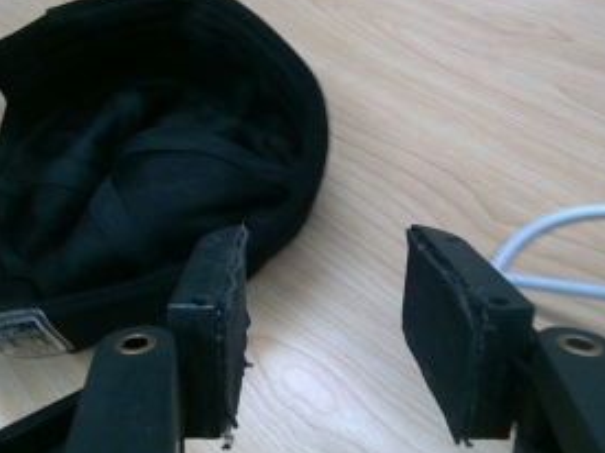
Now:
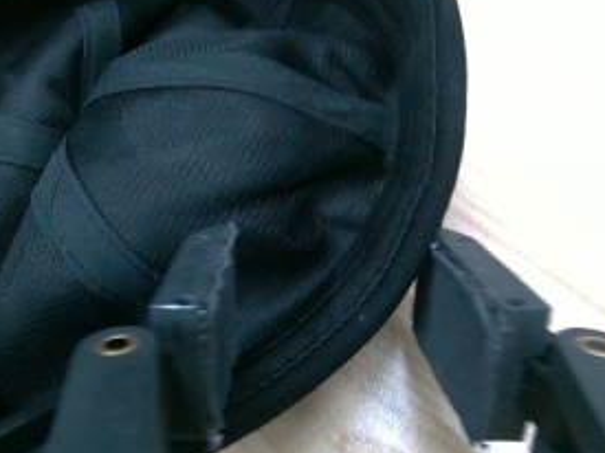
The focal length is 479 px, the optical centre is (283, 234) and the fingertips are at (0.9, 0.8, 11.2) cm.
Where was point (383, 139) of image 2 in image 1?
[291, 186]
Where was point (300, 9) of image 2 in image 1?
[252, 113]
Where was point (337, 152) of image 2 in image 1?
[263, 191]
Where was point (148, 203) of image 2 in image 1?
[156, 210]
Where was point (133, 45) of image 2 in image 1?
[149, 123]
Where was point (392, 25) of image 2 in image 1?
[302, 128]
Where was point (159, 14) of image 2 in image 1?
[164, 103]
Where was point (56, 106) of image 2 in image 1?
[98, 156]
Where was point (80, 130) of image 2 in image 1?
[119, 170]
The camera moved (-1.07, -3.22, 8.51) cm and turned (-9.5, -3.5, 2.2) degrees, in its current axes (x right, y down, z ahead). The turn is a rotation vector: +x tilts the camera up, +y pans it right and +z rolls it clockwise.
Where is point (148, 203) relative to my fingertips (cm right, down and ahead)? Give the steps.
Same point in image 1: (156, 210)
Lens distortion: small
Without the rotation = (156, 210) rotated by (9.5, 3.5, -2.2) degrees = (182, 134)
Shift in y = 134 - 203 = -69 px
Pixels from centre = 134 - 234 = -100 px
Depth = (focal length * move down - pixels from centre * move ahead) / shift = (479 * (-3.22) - (-100) * 8.51) / (-69) = (-1542.38 - (-851)) / (-69) = -691.38 / (-69) = 10.0 cm
Right of the camera = (x - centre x) * depth / focal length = (148 - 283) * 10.0 / 479 = -2.8 cm
Down from the camera = (y - centre y) * depth / focal length = (203 - 234) * 10.0 / 479 = -0.6 cm
Offset = (right, down, depth) - fingertips = (-2.8, -0.6, 10.0) - (0.9, 0.8, 11.2) = (-3.7, -1.4, -1.2) cm
If I closed now, would that point be between the fingertips? maybe
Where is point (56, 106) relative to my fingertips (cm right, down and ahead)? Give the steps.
Same point in image 1: (98, 156)
Lens distortion: small
Without the rotation = (98, 156) rotated by (9.5, 3.5, -2.2) degrees = (120, 81)
Shift in x = 120 - 56 = 64 px
Pixels from centre = 120 - 283 = -163 px
Depth = (focal length * move right - pixels from centre * move ahead) / shift = (479 * (-1.07) - (-163) * 8.51) / 64 = (-512.53 - (-1387.13)) / 64 = 874.6 / 64 = 13.7 cm
Right of the camera = (x - centre x) * depth / focal length = (56 - 283) * 13.7 / 479 = -6.5 cm
Down from the camera = (y - centre y) * depth / focal length = (106 - 234) * 13.7 / 479 = -3.7 cm
Offset = (right, down, depth) - fingertips = (-6.5, -3.7, 13.7) - (0.9, 0.8, 11.2) = (-7.4, -4.5, 2.5) cm
If I closed now, would that point be between the fingertips? no
